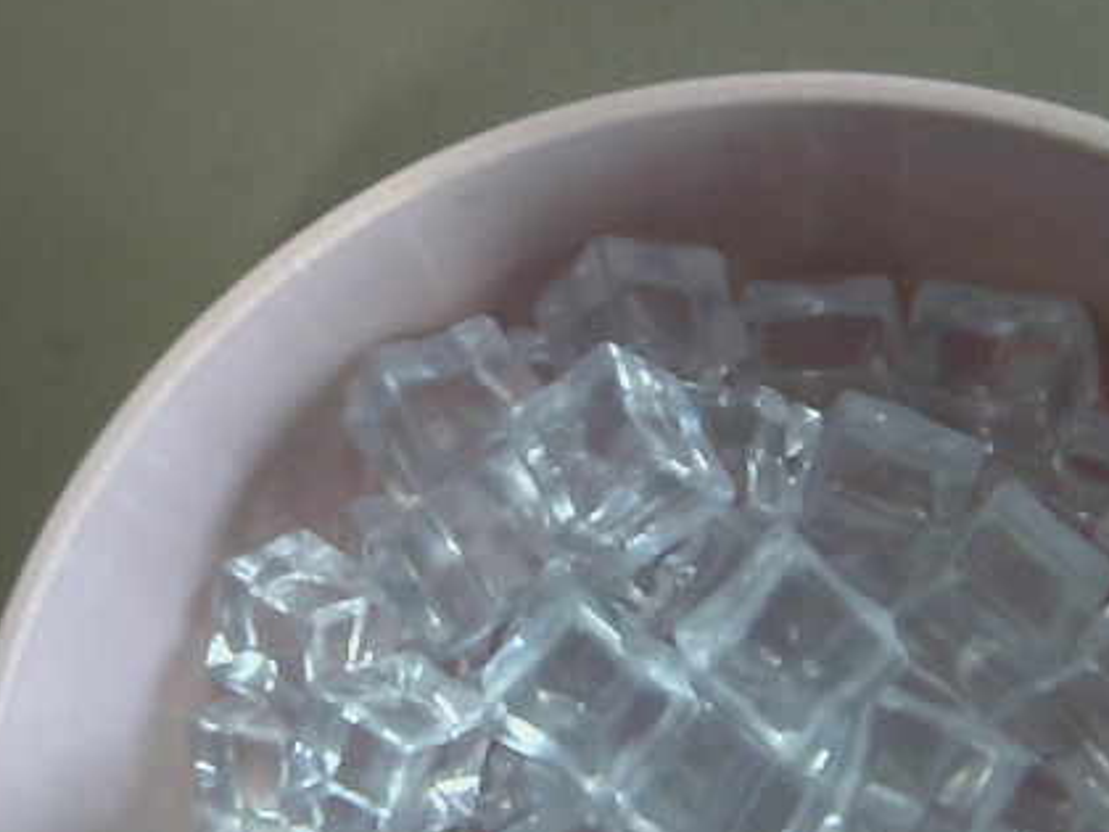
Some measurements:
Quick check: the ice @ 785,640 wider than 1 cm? yes
